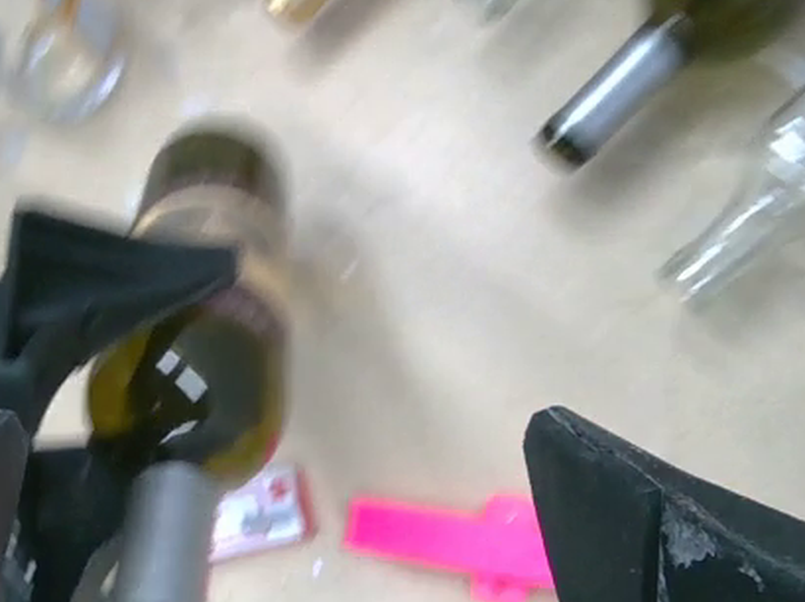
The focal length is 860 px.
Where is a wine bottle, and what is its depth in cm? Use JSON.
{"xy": [187, 380], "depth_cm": 30.2}
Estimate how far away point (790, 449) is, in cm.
39.8
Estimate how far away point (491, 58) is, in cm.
48.9
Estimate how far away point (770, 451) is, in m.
0.401
